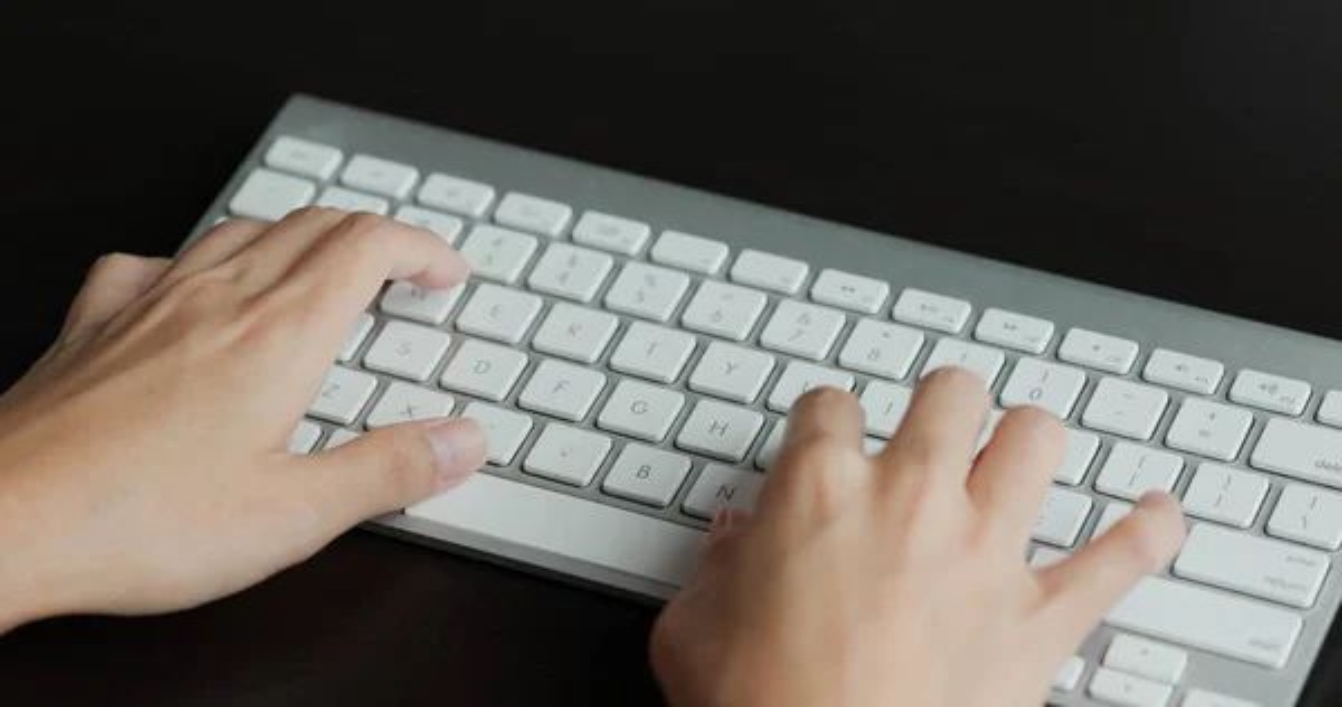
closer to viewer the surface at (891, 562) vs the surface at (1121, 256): surface at (891, 562)
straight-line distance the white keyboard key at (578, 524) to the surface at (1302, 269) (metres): 0.206
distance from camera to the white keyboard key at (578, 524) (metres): 0.759
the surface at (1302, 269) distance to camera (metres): 0.831
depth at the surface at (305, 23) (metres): 0.955
